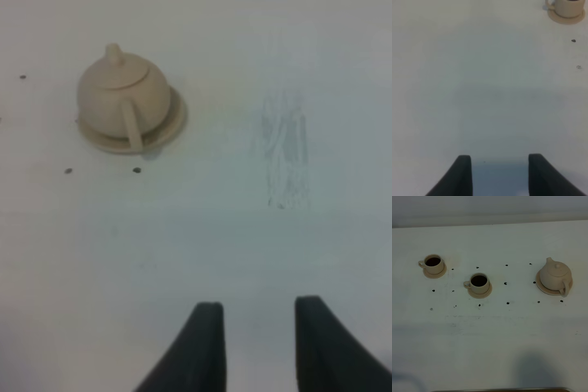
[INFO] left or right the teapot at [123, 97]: left
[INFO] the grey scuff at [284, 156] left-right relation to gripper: right
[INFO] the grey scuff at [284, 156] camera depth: 19 inches
